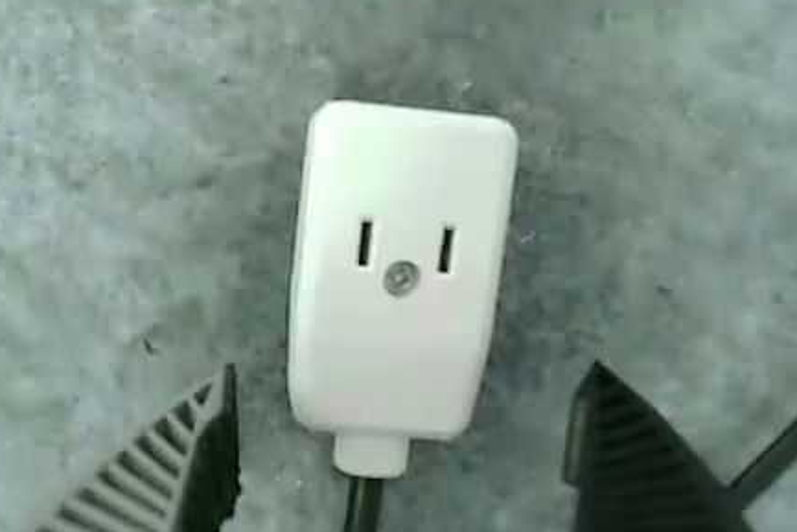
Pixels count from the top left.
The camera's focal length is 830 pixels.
<question>Length of the white two-prong plug @ <409, 188>, in cm?</question>
<answer>about 5.7 centimetres</answer>
<question>is the white two-prong plug @ <409, 188> thinner than 1.4 centimetres across</question>
<answer>no</answer>
<question>distance camera the white two-prong plug @ <409, 188>
Measure in cm.</question>
<answer>about 12.4 centimetres</answer>
